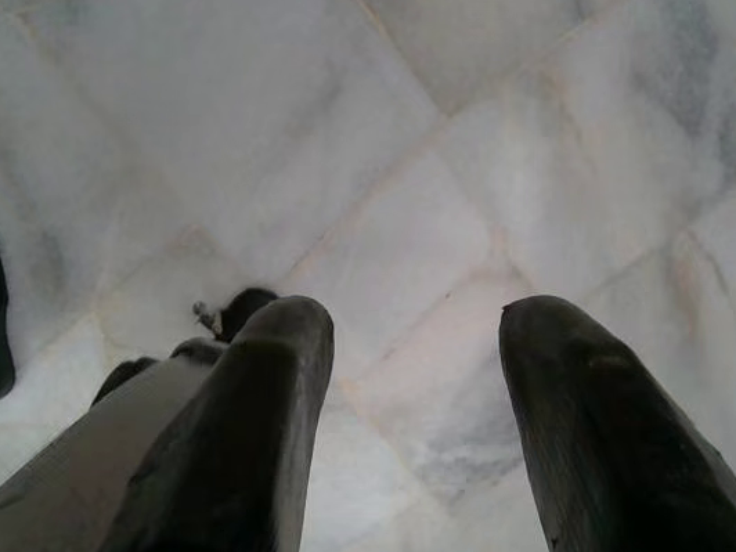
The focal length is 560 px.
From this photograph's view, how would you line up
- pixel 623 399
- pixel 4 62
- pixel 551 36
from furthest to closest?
1. pixel 551 36
2. pixel 4 62
3. pixel 623 399

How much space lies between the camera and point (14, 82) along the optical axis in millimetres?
575

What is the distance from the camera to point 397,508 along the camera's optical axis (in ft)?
2.242

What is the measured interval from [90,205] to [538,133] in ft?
1.646

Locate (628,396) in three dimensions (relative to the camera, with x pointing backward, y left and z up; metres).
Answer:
(-0.064, -0.030, -0.014)

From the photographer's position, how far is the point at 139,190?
601mm

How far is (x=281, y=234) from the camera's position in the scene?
2.048 feet

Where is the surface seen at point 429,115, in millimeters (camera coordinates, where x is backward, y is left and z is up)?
(-627, -69, 180)

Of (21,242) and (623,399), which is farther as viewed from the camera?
(21,242)

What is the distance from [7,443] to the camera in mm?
615

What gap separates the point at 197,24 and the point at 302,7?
111mm

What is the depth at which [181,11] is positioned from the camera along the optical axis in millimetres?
584

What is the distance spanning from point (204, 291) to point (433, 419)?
1.010 feet

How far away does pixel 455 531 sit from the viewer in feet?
2.283

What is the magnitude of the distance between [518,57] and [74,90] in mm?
479

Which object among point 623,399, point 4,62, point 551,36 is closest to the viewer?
point 623,399

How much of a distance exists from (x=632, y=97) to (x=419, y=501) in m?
0.549

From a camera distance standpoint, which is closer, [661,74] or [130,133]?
[130,133]

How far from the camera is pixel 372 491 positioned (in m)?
0.677

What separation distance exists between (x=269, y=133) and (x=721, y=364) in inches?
25.09

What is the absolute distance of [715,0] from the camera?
0.653 metres

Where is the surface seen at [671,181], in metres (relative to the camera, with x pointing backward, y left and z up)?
(-0.675, -0.371, 0.115)
